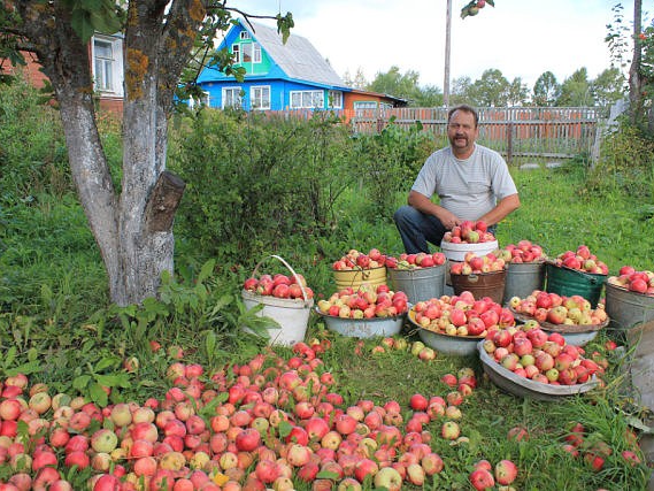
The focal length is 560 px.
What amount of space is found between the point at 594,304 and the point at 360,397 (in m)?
1.99

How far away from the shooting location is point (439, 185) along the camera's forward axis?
515 cm

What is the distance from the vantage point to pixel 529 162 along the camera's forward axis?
13.5 meters

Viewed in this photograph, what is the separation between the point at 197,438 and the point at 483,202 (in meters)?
3.40

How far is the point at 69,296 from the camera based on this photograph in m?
3.51

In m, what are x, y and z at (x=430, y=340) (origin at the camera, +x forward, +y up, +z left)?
(3.56, -0.61, -0.66)

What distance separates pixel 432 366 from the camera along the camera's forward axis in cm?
346

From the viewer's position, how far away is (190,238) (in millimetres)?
4572

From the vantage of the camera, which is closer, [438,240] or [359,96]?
[438,240]

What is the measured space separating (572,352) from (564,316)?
18.2 inches

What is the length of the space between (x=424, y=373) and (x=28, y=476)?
214 cm

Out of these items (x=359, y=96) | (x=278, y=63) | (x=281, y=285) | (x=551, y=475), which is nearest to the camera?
(x=551, y=475)

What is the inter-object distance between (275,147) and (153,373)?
2.19 meters

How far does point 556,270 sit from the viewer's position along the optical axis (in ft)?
13.4

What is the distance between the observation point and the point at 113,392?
277 cm

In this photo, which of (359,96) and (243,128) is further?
(359,96)

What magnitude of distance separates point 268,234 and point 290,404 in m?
1.95

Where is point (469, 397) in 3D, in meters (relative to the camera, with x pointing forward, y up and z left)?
(3.10, -0.84, -0.79)

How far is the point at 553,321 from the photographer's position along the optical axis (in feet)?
11.2

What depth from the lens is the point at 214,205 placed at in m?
4.18

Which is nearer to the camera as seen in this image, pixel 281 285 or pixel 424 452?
pixel 424 452

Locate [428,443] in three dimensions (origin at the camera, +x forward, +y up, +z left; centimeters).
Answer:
(267, -95, -48)

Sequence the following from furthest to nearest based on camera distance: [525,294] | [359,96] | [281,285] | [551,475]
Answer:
[359,96] → [525,294] → [281,285] → [551,475]
